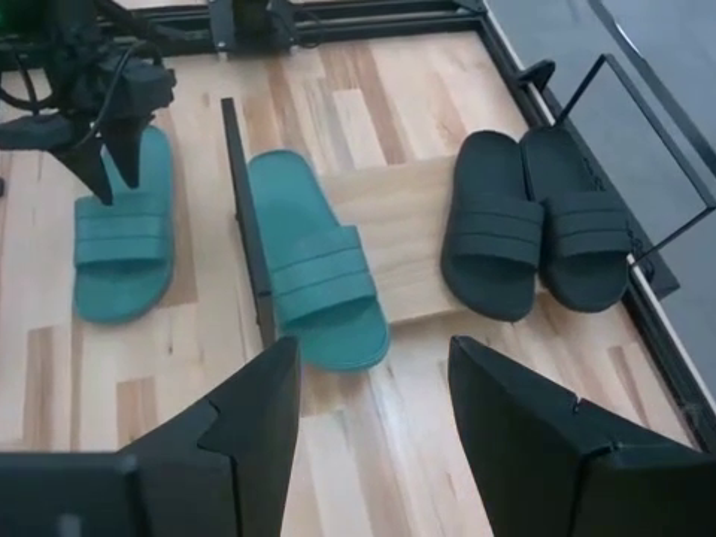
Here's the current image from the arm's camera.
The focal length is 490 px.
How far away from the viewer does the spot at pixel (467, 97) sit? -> 73.3 centimeters
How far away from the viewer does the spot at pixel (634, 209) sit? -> 179.7 centimeters
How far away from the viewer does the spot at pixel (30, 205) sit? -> 55.9 centimeters
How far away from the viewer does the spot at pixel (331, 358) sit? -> 44.8 centimeters
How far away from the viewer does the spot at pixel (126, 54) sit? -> 39.9 centimeters
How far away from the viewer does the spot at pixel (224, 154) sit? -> 63.0 centimeters
